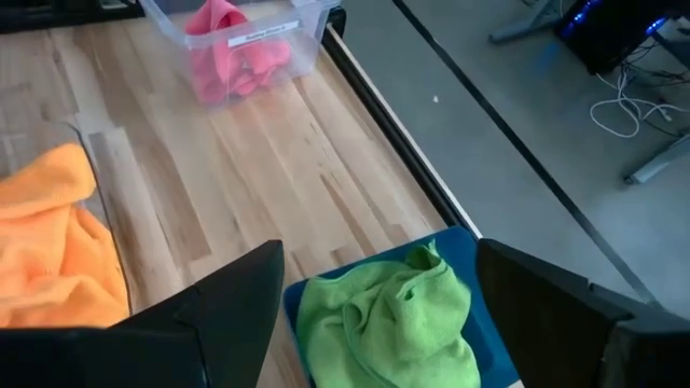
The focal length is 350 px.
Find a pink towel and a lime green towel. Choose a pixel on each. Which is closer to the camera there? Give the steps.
Pink towel: pixel (231, 69), depth ≈ 49.1 cm
Lime green towel: pixel (382, 316), depth ≈ 37.2 cm
Depths: 37.2 < 49.1
Closer to the camera: lime green towel
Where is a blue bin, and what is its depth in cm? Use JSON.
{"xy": [456, 244], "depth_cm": 45.4}
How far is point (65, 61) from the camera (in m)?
0.52
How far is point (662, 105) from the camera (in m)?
2.37
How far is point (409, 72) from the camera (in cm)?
200.8
